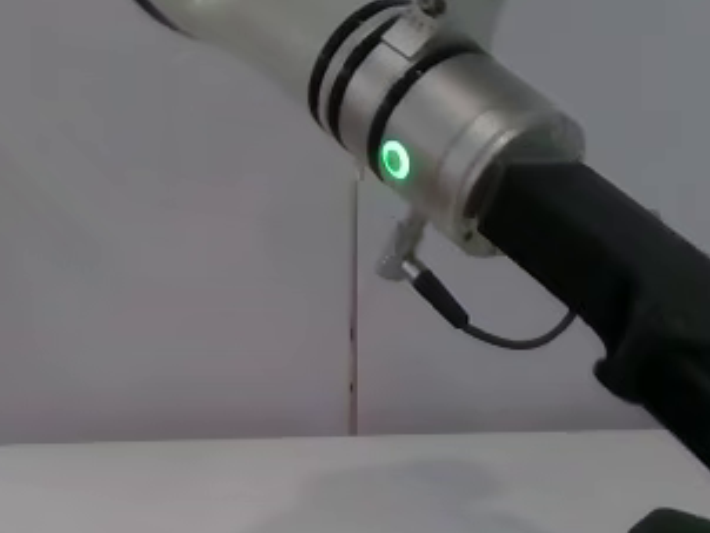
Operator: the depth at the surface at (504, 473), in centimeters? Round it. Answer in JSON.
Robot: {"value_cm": 76}
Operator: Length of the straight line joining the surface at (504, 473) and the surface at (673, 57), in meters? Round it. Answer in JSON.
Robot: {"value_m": 0.24}
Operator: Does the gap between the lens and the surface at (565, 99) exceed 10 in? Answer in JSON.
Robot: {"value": true}
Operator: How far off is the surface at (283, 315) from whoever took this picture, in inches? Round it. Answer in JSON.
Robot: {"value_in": 31}
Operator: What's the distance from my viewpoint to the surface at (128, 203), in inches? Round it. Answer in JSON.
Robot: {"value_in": 30}
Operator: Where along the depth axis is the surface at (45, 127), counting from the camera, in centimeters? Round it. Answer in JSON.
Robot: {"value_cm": 75}
